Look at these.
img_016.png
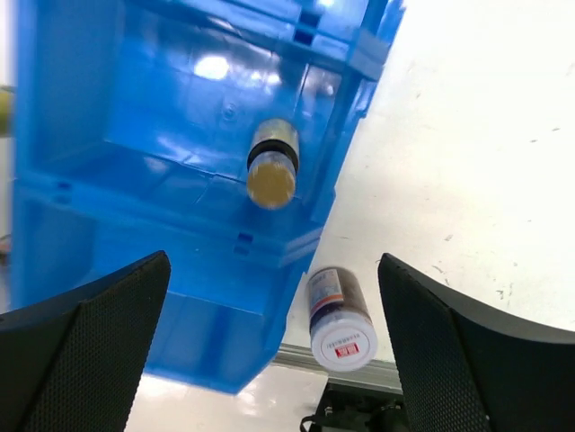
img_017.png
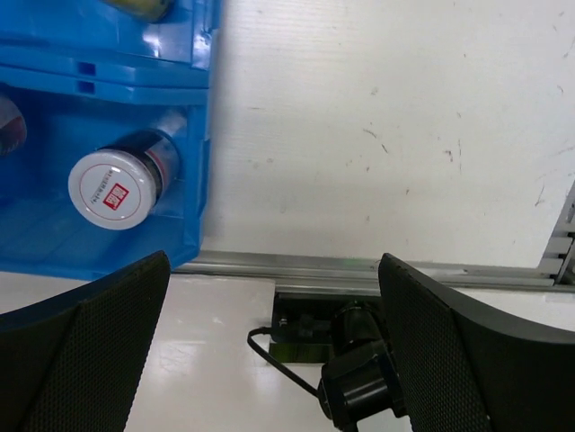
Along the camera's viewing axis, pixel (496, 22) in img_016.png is 12.1 inches out.
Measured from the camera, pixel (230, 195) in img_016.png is 12.6 inches away.
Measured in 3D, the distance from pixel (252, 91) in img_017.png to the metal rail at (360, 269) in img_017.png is 9.0 inches.
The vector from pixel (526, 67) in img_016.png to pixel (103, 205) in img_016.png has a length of 15.0 inches.
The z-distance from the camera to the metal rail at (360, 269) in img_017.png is 16.3 inches.
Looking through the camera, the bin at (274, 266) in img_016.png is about 10.6 inches away.
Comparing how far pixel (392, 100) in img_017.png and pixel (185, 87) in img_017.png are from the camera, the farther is pixel (392, 100) in img_017.png.
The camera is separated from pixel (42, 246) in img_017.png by 11.4 inches.
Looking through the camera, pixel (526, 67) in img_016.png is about 12.6 inches away.
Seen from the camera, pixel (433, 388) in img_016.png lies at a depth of 3.7 inches.
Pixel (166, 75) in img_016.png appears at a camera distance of 12.6 inches.
